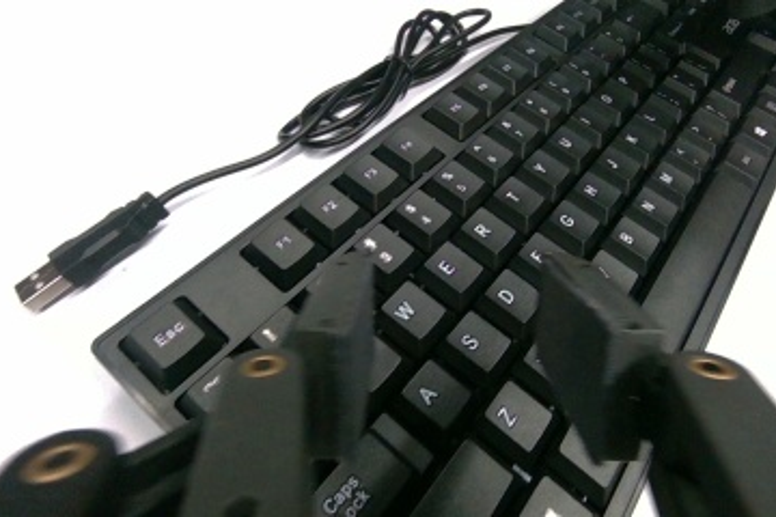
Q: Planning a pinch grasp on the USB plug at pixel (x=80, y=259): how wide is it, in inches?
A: The width of the USB plug at pixel (x=80, y=259) is 0.5 inches.
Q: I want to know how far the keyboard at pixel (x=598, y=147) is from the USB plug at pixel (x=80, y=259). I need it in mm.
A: Between the keyboard at pixel (x=598, y=147) and the USB plug at pixel (x=80, y=259), the distance is 181 millimeters.
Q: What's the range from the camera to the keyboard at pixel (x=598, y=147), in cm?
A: The z-distance from the camera to the keyboard at pixel (x=598, y=147) is 18.2 centimeters.
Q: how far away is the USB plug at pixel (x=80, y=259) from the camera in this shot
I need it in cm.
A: The depth of the USB plug at pixel (x=80, y=259) is 13.7 centimeters.
